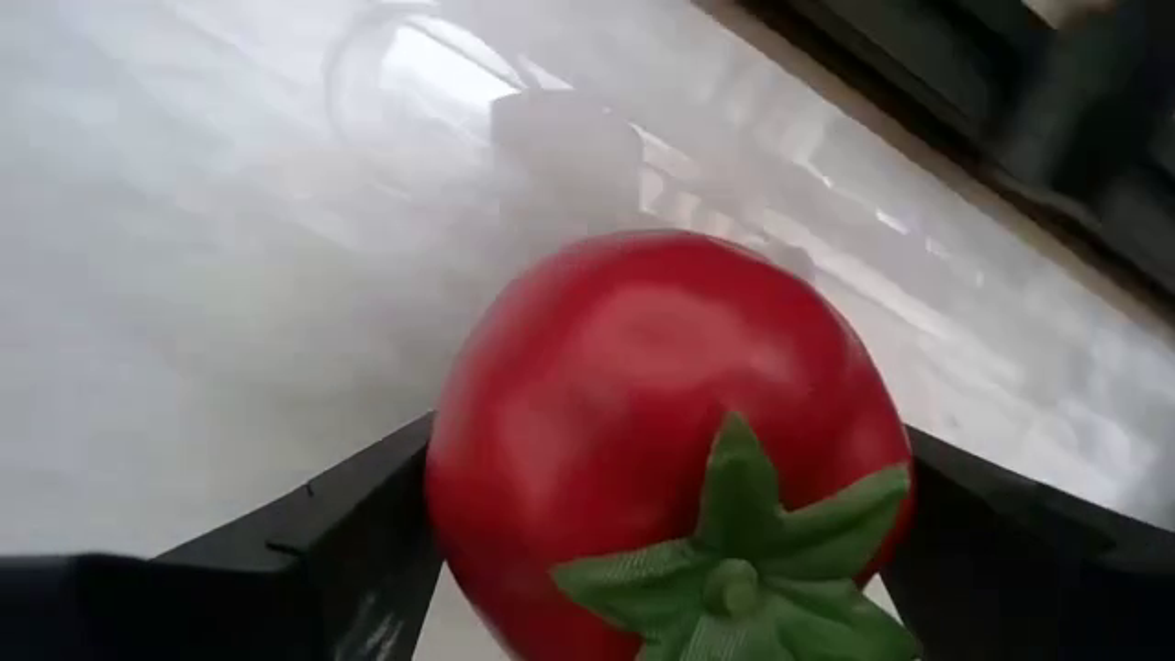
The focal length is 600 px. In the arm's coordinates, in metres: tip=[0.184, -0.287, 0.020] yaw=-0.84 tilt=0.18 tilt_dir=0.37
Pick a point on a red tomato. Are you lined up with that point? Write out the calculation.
Red tomato: at (671, 441)
Spot straight below the gripper: (645, 433)
Offset right in the picture ≈ -0.004 m
Offset up in the picture ≈ 0.016 m
Picture right, in the arm's axes = (cos(yaw), sin(yaw)) = (cos(-0.84), sin(-0.84)) = (0.667, -0.745)
Picture up, in the arm's axes = (-sin(yaw), cos(yaw)) = (0.745, 0.667)
Move = offset right · picture right + offset up · picture up = -0.004 · (0.667, -0.745) + 0.016 · (0.745, 0.667) = (0.009, 0.014) m
New position = tip + move = (0.184, -0.287) + (0.009, 0.014) = (0.193, -0.273) m
Length of the move = √(0.009² + 0.014²) = 0.017 m
Lined up (within 0.02 m)? 0.017 < 0.02, so yes
